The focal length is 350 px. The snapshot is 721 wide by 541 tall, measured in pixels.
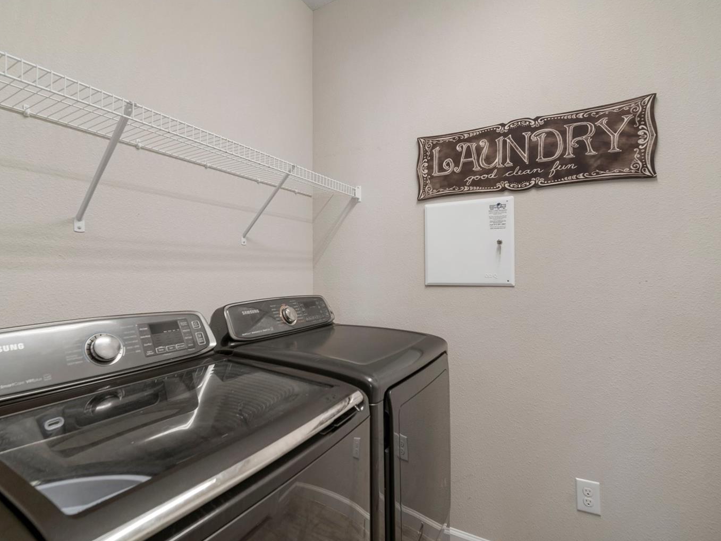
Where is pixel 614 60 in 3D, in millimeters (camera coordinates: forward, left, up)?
(1422, -997, 826)

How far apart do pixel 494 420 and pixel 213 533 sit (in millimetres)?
1434

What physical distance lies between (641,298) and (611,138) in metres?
0.63

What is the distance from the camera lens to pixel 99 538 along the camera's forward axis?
0.38m

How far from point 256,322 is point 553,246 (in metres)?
1.26

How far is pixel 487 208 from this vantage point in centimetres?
164

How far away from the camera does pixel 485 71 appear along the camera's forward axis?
1660 mm

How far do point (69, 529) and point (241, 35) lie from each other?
1886 millimetres

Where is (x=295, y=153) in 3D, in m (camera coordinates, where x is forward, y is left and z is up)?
(1.99, 0.37, 0.66)

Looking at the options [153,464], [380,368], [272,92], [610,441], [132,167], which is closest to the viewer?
[153,464]

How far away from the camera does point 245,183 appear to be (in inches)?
63.9

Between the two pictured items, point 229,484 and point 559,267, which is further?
point 559,267

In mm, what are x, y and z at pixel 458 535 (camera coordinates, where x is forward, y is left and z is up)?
(1670, -452, -1234)

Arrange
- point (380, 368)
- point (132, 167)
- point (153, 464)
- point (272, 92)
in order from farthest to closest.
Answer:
point (272, 92)
point (132, 167)
point (380, 368)
point (153, 464)

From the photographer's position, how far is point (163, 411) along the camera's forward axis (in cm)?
70

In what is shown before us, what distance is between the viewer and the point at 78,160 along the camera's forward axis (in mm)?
1041

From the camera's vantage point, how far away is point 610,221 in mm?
1423

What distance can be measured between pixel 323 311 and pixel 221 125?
94 centimetres

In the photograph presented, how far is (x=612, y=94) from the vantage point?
4.67ft

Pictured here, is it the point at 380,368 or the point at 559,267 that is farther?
the point at 559,267

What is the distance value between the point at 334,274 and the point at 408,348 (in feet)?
3.02

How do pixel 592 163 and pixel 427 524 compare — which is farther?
pixel 592 163

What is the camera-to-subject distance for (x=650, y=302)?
137 centimetres
